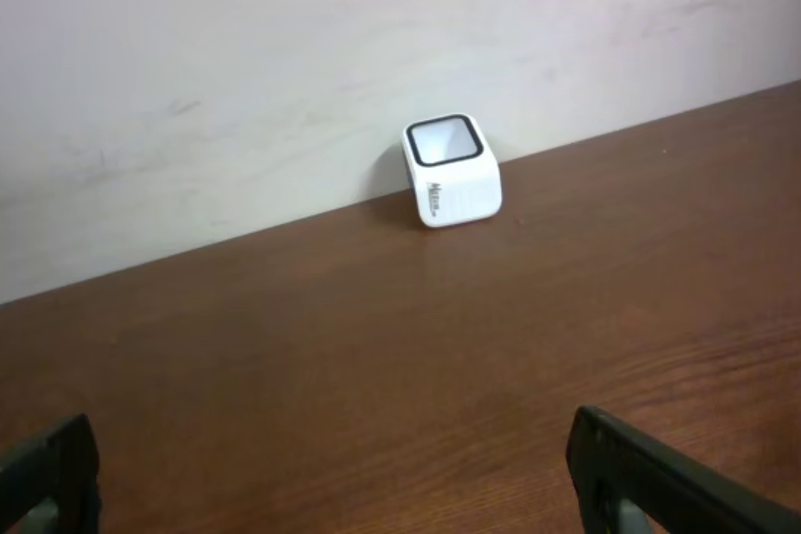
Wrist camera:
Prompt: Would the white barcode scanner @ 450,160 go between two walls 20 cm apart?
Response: Yes

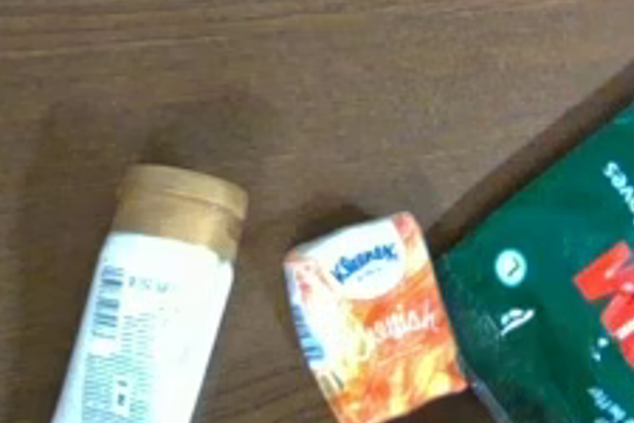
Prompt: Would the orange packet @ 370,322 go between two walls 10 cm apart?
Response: Yes

